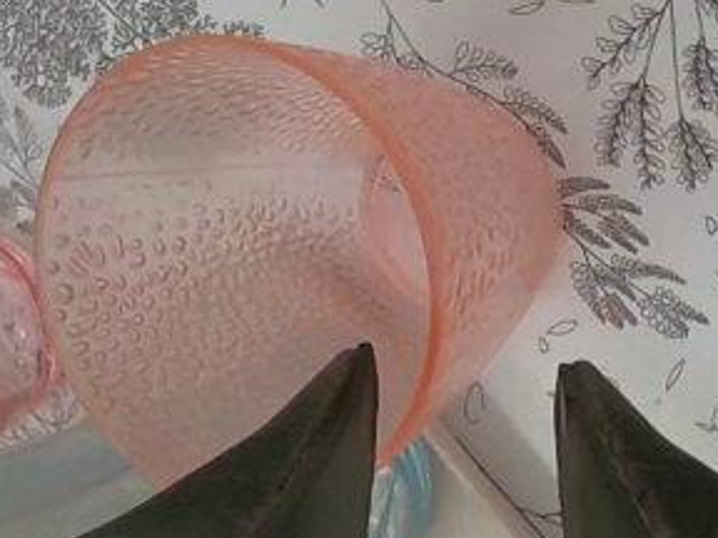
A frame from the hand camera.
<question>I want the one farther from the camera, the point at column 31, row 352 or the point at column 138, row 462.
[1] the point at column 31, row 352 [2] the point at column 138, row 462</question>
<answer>[1]</answer>
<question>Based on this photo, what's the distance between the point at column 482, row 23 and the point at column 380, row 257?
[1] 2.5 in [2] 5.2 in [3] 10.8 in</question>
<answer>[1]</answer>
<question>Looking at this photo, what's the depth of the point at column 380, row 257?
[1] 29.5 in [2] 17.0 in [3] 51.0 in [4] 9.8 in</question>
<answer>[4]</answer>
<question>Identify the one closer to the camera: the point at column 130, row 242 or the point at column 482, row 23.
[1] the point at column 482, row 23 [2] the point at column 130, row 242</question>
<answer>[2]</answer>
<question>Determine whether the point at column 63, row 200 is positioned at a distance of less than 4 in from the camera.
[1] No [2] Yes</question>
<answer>[1]</answer>
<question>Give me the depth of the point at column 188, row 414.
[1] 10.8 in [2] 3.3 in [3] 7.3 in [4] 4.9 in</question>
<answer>[3]</answer>
